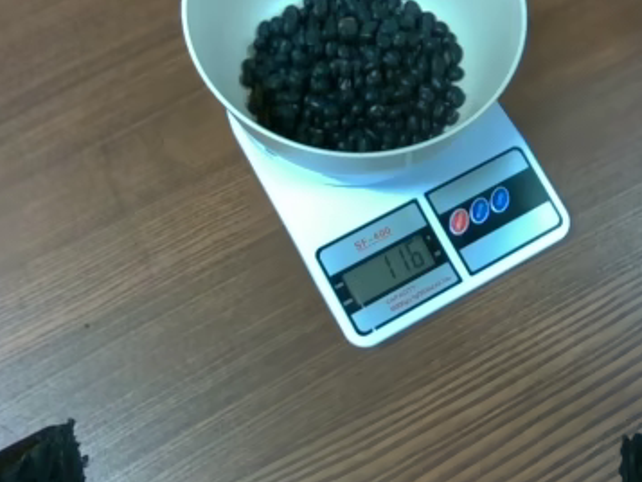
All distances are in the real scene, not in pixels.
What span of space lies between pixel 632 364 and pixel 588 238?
0.080m

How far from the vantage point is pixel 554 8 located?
40.1cm

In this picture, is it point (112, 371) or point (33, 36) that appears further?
point (33, 36)

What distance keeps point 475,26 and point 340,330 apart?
0.189 meters

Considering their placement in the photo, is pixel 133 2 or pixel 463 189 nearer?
pixel 463 189

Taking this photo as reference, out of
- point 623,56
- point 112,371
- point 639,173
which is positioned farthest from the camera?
point 623,56

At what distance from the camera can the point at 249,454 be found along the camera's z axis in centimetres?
32.0

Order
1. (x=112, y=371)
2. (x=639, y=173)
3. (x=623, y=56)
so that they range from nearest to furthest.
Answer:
(x=112, y=371)
(x=639, y=173)
(x=623, y=56)

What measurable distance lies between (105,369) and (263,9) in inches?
8.80

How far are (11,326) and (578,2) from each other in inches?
16.65

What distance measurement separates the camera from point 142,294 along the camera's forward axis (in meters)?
0.348

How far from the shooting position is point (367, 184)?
326 millimetres

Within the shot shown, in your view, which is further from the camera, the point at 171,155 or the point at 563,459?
the point at 171,155

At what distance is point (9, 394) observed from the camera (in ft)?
1.092

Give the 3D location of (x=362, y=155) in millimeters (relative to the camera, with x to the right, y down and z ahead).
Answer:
(19, -38, 258)

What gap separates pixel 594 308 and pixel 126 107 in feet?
1.041

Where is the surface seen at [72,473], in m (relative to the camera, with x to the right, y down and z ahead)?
(-0.040, 0.038, 0.097)

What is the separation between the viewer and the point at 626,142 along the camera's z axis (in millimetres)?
369

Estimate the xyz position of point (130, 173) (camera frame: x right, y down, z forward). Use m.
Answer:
(-0.116, -0.041, 0.371)

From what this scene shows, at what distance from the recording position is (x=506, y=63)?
28.4cm

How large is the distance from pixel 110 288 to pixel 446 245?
0.646ft

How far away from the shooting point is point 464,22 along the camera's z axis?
0.334 meters

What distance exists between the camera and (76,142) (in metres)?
0.378
